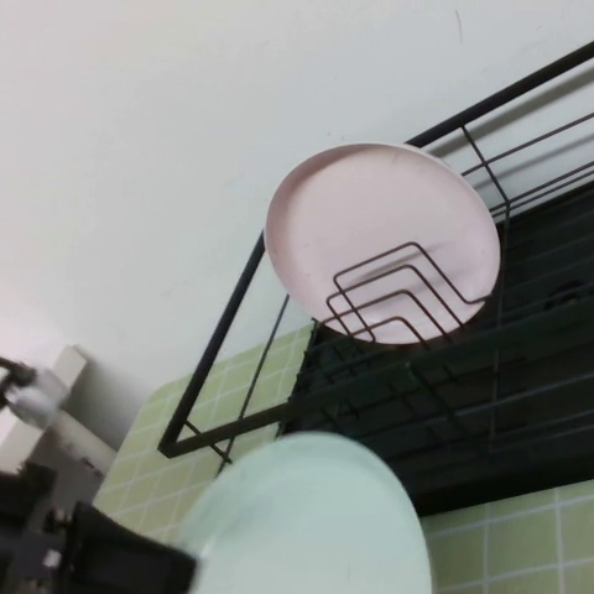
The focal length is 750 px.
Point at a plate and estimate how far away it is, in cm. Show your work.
Pixel: (360, 201)
Edge pixels: (266, 243), (499, 243)
Apparent size = 499 - 266 = 233 px
True size ~ 19.3 cm
Depth = focal length * true size / apparent size = 750 * 19.3 / 233 = 62.1 cm
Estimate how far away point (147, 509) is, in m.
0.695
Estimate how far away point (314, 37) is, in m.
0.654
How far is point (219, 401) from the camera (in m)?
0.756
